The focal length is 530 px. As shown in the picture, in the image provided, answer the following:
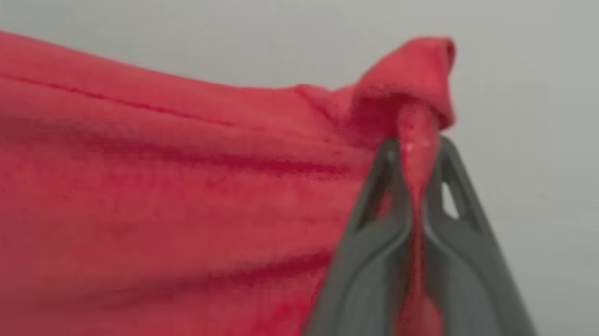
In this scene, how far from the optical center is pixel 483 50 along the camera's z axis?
0.368 m

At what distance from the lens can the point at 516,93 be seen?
1.239ft

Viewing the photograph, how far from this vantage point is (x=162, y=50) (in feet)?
1.471

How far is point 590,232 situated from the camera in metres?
0.424

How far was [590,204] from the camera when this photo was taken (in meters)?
0.410

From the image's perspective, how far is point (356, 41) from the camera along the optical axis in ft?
1.292

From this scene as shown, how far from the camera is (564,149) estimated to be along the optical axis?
1.280 ft
